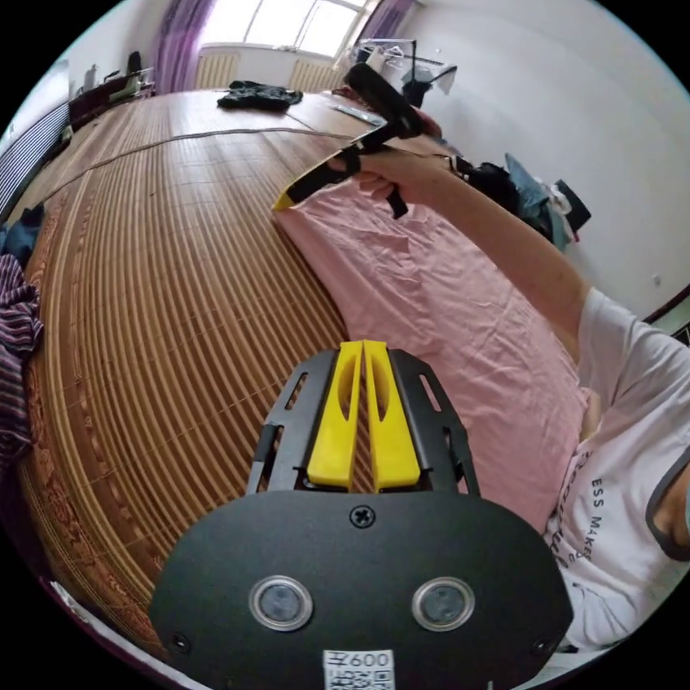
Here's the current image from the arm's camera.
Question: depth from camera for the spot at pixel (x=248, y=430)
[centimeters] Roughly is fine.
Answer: 21 centimetres

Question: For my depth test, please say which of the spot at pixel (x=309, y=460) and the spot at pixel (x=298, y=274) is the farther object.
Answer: The spot at pixel (x=298, y=274)

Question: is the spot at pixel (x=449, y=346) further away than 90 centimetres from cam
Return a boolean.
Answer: False

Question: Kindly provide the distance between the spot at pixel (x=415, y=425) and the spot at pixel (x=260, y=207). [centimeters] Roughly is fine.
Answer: 42 centimetres

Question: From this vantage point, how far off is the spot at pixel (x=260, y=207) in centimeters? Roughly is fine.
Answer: 35 centimetres

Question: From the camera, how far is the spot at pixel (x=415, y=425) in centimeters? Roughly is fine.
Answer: 8 centimetres

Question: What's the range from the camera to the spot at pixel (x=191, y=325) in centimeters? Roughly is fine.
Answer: 23 centimetres

